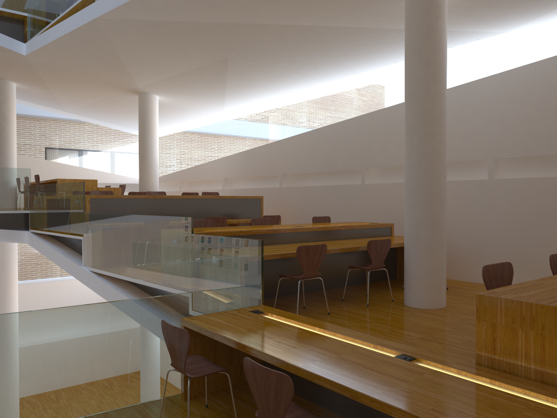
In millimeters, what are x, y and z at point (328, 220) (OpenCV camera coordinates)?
(790, 175, 7578)

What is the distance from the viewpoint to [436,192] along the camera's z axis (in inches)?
193

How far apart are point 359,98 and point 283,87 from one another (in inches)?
65.8

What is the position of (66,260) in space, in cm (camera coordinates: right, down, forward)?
(-323, 78, 735)

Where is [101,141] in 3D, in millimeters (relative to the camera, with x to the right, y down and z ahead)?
(-5222, -2004, 14271)

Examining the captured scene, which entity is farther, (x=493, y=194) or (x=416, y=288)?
(x=493, y=194)

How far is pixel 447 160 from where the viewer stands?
6.79m

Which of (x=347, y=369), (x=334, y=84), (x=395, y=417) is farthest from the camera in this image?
(x=334, y=84)

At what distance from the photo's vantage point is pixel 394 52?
23.1 feet

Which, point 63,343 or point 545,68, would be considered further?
point 545,68

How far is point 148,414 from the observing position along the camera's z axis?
132 inches

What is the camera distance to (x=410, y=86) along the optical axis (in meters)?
4.98

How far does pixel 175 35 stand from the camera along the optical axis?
6.84 meters

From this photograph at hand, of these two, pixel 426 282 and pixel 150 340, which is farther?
pixel 426 282

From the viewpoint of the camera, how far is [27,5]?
877 cm

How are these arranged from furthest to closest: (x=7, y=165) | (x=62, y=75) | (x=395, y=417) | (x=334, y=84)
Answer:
(x=7, y=165) → (x=62, y=75) → (x=334, y=84) → (x=395, y=417)

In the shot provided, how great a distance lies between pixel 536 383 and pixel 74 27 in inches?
282

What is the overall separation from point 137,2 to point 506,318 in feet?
17.3

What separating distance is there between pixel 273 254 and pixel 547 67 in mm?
4046

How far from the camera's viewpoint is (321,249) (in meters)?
4.61

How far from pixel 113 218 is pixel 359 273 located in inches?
129

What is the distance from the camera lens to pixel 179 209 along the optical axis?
7.91 meters

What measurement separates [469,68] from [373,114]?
1654 mm
